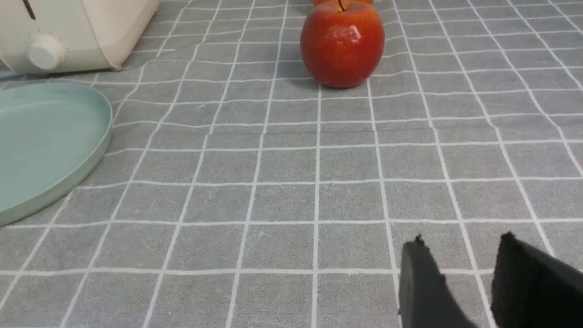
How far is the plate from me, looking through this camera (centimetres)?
37.0 cm

